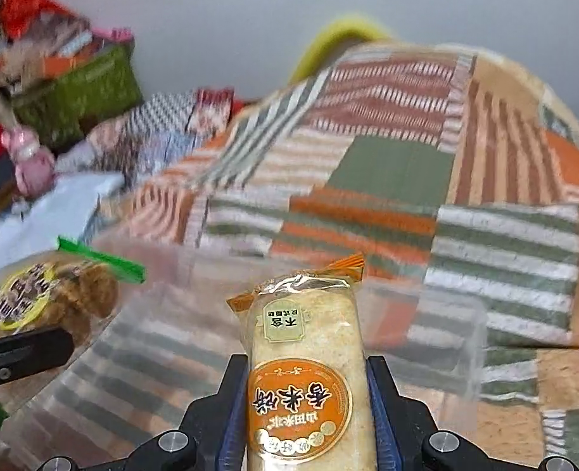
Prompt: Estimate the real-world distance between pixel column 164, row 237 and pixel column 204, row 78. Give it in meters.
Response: The real-world distance between pixel column 164, row 237 and pixel column 204, row 78 is approximately 1.437 m.

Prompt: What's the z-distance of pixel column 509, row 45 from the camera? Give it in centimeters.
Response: Measured from the camera, pixel column 509, row 45 is 111.1 cm away.

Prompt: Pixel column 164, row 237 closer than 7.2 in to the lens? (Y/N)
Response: N

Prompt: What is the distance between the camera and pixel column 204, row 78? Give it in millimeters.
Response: Relative to the camera, pixel column 204, row 78 sits at a depth of 1603 mm.

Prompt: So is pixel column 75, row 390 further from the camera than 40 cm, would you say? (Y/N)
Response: N

